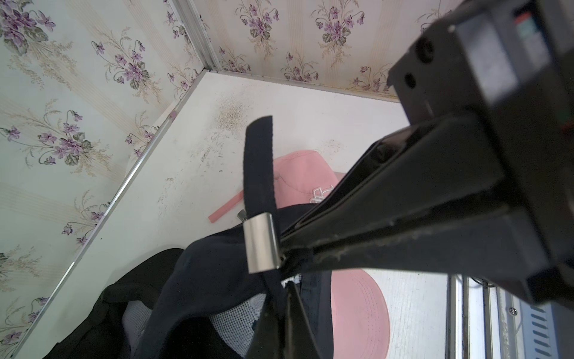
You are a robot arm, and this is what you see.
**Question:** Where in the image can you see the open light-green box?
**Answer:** I don't see an open light-green box.

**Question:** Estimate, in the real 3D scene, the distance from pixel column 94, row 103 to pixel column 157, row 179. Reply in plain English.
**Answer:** The segment joining pixel column 94, row 103 and pixel column 157, row 179 has a length of 0.200 m.

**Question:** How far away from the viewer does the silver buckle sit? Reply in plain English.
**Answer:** The photo places the silver buckle at a depth of 0.083 m.

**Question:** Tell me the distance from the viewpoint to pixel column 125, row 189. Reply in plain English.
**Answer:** Judging by eye, pixel column 125, row 189 is 0.521 m from the camera.

